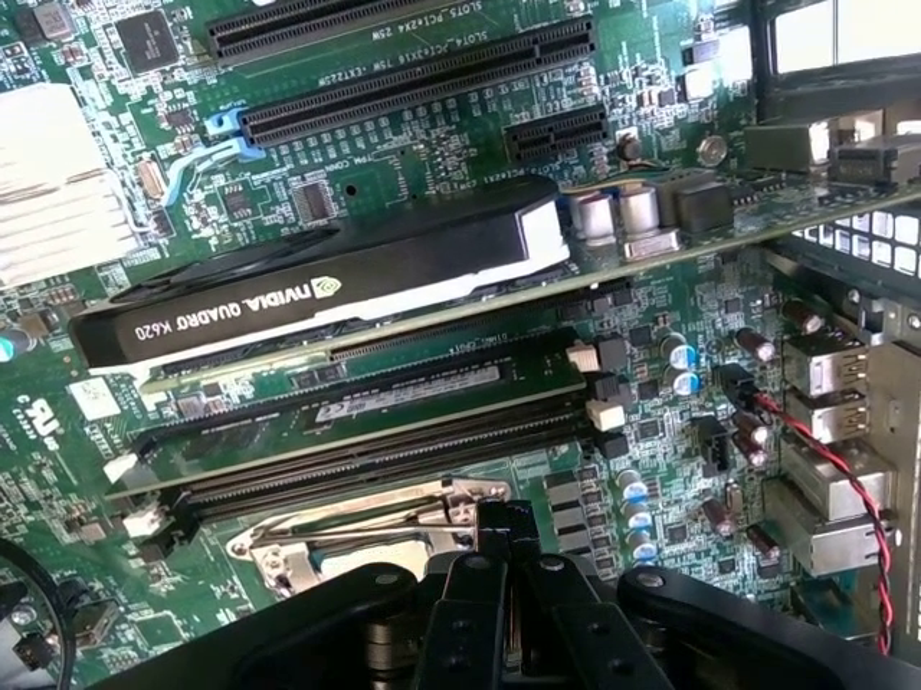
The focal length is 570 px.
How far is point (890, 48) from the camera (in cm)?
14.6
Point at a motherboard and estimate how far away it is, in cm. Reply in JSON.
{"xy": [190, 144], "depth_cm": 14.9}
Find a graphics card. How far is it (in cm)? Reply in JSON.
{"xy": [449, 245], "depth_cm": 9.2}
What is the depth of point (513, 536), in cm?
13.0
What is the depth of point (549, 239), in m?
0.09
